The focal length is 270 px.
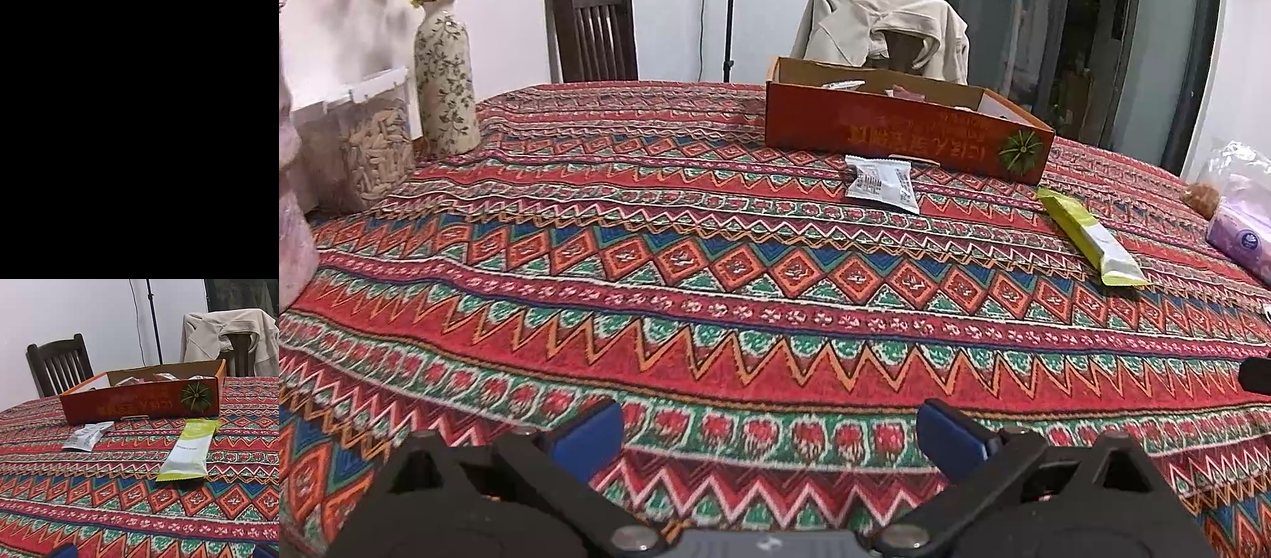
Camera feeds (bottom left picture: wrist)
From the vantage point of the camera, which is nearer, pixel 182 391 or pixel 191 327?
pixel 182 391

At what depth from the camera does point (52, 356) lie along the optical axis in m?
1.180

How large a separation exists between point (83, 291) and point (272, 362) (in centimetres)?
109.7

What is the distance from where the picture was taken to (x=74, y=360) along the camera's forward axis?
52.69 inches

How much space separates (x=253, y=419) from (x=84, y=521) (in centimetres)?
31.0

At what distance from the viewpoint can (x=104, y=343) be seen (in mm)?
1612

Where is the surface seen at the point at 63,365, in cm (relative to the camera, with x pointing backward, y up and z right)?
(-125.5, 26.7, -36.6)

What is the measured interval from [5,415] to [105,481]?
71.1cm

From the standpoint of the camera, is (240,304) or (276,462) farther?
(240,304)

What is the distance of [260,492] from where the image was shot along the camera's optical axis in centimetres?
23.8

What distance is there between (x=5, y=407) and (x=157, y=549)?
957 mm

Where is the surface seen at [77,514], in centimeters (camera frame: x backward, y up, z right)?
(-26.6, -9.8, -6.8)

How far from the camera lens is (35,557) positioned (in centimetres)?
21.2

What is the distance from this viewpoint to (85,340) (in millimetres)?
1447

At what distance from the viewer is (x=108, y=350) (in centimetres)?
164.4

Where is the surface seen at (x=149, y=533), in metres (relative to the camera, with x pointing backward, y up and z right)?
(-0.217, -0.099, 0.008)

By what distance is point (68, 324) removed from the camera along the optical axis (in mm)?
1323

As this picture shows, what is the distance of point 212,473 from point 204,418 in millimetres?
181

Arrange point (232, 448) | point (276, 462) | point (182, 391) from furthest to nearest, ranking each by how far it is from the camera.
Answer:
point (182, 391) → point (232, 448) → point (276, 462)

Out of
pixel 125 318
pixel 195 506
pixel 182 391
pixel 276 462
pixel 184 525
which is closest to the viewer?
pixel 184 525

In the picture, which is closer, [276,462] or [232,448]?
[276,462]

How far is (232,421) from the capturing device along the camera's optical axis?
16.54 inches

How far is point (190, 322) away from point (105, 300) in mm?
611
